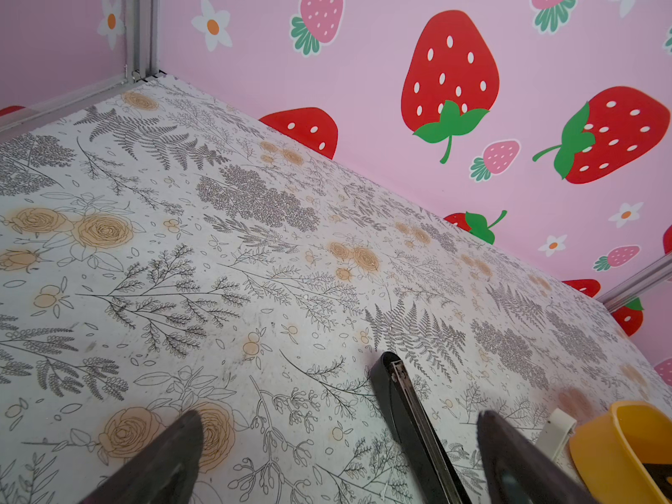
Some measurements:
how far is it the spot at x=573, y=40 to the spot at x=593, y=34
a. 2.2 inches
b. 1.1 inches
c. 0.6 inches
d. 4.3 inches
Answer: b
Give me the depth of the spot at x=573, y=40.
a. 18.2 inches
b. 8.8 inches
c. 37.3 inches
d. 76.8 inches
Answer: a
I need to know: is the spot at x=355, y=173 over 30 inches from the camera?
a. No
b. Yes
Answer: a
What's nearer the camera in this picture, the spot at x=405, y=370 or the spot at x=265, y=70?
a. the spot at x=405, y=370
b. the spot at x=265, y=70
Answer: a
